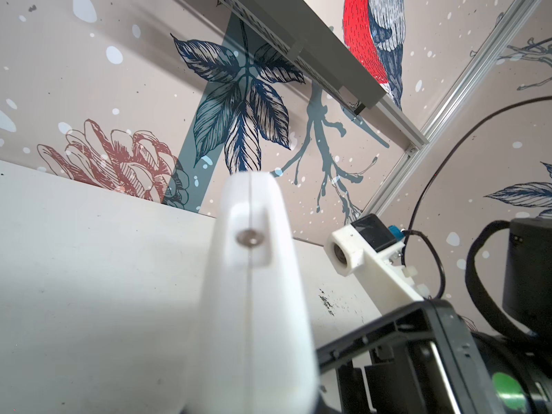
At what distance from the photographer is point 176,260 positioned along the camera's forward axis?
0.352m

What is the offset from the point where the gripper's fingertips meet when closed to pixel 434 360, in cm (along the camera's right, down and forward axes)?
(7.7, 1.2, 1.4)

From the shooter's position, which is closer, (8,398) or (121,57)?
(8,398)

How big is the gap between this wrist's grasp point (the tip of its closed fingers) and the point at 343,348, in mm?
51

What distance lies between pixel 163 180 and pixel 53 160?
0.185m

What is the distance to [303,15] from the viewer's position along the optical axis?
0.969 feet

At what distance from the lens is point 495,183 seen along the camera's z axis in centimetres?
63.0

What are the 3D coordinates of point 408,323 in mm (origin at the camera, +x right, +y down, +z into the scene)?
(63, 52, 121)

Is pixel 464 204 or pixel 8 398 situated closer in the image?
pixel 8 398

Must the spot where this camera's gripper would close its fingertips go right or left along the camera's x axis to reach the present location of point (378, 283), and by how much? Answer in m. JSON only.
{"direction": "right", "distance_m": 0.087}

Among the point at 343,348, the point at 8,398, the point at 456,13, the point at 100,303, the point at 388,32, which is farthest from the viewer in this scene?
the point at 456,13

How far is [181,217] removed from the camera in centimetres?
45.6

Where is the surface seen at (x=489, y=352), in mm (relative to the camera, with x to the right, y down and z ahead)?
(126, 81, 156)

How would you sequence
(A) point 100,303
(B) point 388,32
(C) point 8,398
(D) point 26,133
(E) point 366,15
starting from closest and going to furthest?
(C) point 8,398, (A) point 100,303, (D) point 26,133, (E) point 366,15, (B) point 388,32

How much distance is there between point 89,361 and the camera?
0.192 m

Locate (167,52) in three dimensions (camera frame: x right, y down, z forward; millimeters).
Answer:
(-191, -250, 382)

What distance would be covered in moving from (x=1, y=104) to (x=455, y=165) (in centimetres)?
99.1

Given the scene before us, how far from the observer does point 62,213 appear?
0.294 m

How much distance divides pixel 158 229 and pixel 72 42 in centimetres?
29.7

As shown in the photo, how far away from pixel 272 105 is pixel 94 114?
1.139 feet

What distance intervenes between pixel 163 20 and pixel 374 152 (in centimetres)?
62.5

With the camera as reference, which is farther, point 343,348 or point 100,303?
point 100,303

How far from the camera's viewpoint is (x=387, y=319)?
12.0 centimetres

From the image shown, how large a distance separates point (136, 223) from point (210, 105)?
0.256m

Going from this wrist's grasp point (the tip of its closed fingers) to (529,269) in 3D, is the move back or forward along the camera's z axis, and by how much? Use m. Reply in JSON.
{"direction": "forward", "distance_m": 0.061}

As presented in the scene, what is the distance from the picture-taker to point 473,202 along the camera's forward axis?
0.655 meters

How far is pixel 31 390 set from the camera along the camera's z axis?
0.158 meters
